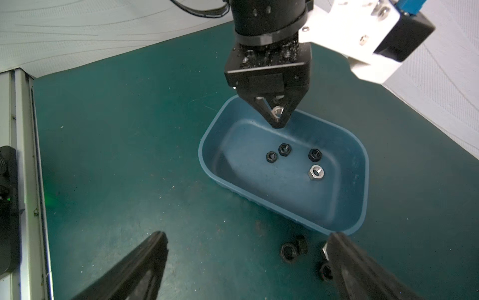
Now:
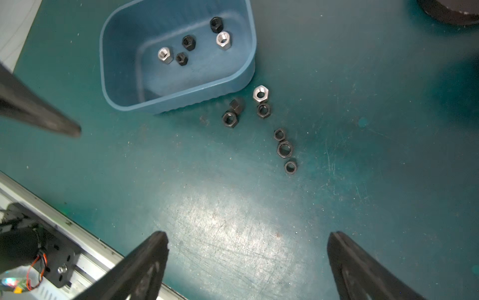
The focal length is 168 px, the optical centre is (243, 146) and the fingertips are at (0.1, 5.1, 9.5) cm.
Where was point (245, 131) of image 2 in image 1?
[296, 279]
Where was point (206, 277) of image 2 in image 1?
out of view
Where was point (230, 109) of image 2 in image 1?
[294, 243]
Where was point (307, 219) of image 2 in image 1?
out of view
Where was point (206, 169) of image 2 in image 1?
[232, 289]
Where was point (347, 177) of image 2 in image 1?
out of view
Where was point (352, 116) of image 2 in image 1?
out of view
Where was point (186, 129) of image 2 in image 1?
[237, 222]
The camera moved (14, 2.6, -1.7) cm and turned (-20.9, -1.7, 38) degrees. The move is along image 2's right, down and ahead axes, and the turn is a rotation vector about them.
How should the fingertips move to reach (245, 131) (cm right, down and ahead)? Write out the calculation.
Match in image 1: (296, 279)
Lens distortion: small
With the camera's turn undone = (296, 279) rotated by (20.9, 1.7, -38) degrees = (337, 153)
Parallax in x = 337 − 245 = 92 px
Pixels from centre = 337 − 243 = 94 px
Depth = (focal length × move right − pixels from centre × move ahead) ÷ parallax = (168 × 14 − 94 × (-1.7)) ÷ 92 = (2352 − (-159.8)) ÷ 92 = 2511.8 ÷ 92 = 27.3 cm
Right of the camera = (x − centre x) × depth ÷ focal length = (245 − 243) × 27.3 ÷ 168 = 0.3 cm
Down from the camera = (y − centre y) × depth ÷ focal length = (131 − 146) × 27.3 ÷ 168 = -2.4 cm
From the fingertips = (right, down, depth) − fingertips = (0.3, -2.4, 27.3) − (0.1, 5.1, 9.5) = (0.2, -7.5, 17.8) cm
Between the fingers? no
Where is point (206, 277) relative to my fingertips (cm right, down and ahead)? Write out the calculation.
Match in image 1: out of view, so can't triangulate
Depth ≈ 26.4 cm
Right of the camera ≈ -5.8 cm
Down from the camera ≈ 19.2 cm
From the fingertips = (right, down, depth) − fingertips = (-5.8, 19.2, 26.4) − (0.1, 5.1, 9.5) = (-5.9, 14.1, 16.9) cm
Between the fingers? no
